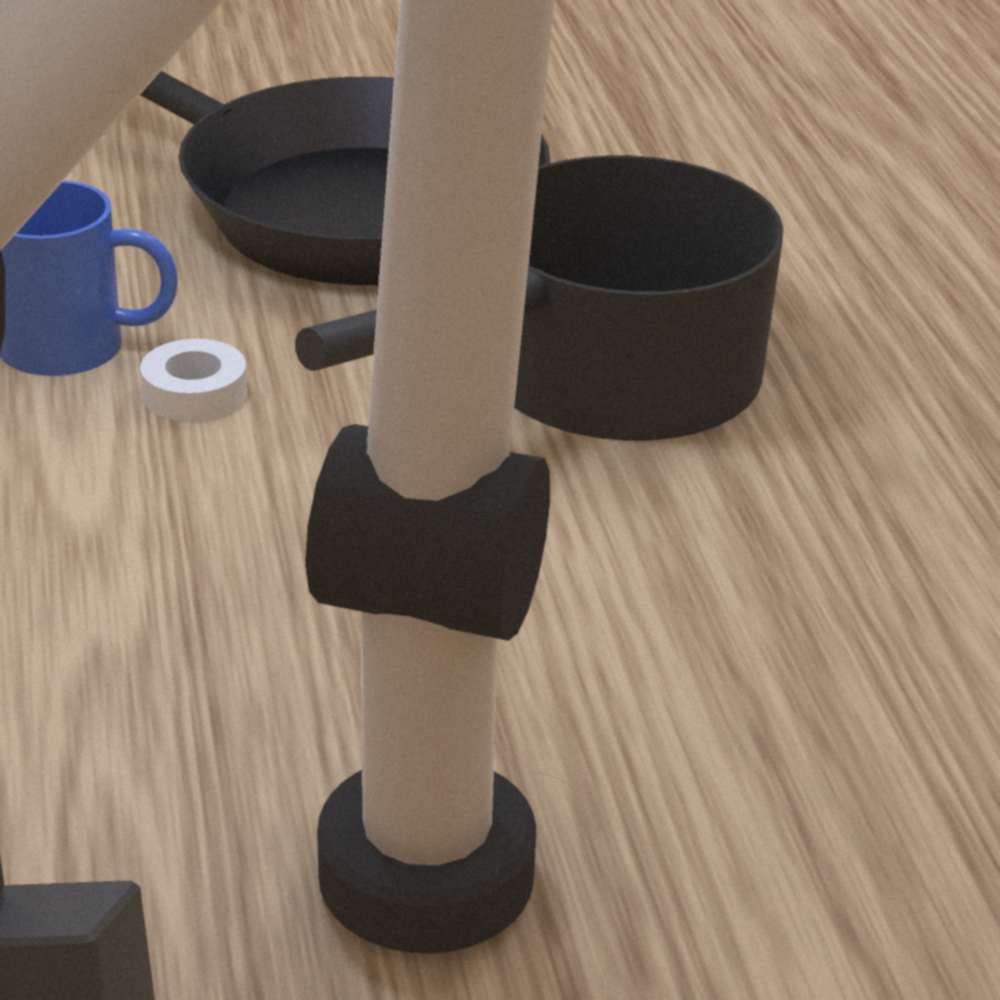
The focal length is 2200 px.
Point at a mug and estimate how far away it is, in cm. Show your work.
Location: (73, 285)
Opposite edges: (9, 364), (129, 229)
Apparent size = √((129 - 9)² + (364 - 229)²) = 181 px
Physical size ≈ 10.7 cm
Depth = focal length × physical size / apparent size = 2200 × 10.7 / 181 = 130.1 cm
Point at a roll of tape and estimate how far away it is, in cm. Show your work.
Location: (190, 395)
Opposite edges: (141, 380), (245, 380)
Apparent size = 245 - 141 = 104 px
Physical size ≈ 5.8 cm
Depth = focal length × physical size / apparent size = 2200 × 5.8 / 104 = 122.7 cm
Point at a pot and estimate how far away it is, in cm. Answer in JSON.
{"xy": [629, 337], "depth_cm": 118.8}
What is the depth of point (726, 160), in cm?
152.7
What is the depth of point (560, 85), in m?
1.624
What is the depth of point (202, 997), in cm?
88.1
